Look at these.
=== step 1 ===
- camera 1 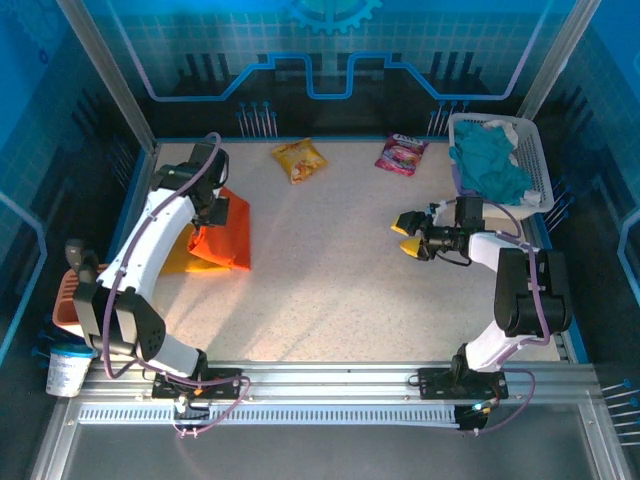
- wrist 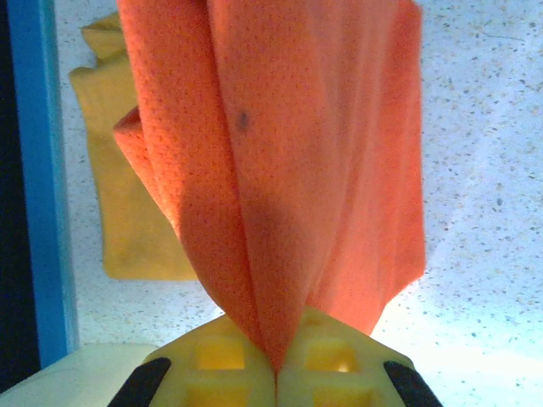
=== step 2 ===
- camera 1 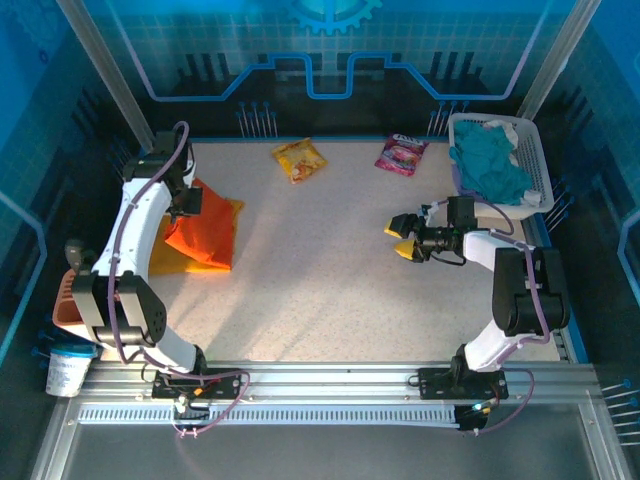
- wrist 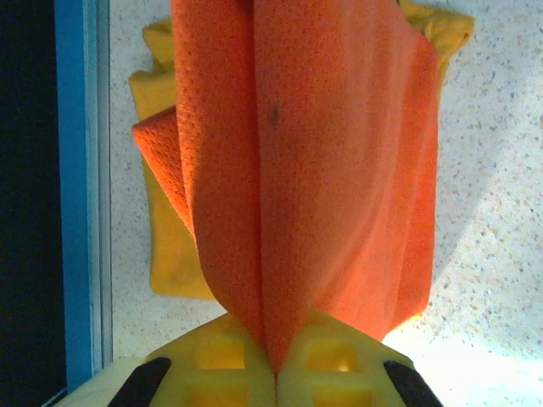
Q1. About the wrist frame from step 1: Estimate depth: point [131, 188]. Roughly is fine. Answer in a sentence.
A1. I'd say 29 centimeters.

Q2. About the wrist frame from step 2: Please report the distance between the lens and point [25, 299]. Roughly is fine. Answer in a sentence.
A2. It's roughly 32 centimeters from the lens.

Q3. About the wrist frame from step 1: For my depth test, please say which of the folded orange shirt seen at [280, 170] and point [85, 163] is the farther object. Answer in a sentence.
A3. The more distant is point [85, 163].

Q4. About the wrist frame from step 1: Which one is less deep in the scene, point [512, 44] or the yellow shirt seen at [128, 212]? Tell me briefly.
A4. Point [512, 44], by the look of it.

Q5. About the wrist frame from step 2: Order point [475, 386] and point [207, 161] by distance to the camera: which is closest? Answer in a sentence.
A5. It looks like point [207, 161] is nearer.

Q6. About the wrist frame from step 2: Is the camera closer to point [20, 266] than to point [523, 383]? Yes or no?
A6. No.

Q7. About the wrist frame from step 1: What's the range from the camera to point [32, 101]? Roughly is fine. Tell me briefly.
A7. Looks like 35 centimeters.

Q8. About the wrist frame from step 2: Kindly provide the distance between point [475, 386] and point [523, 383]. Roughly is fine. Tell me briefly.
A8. Somewhere around 3 centimeters.

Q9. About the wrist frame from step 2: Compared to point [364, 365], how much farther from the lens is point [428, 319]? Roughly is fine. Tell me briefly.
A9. Roughly 20 centimeters farther from the camera.

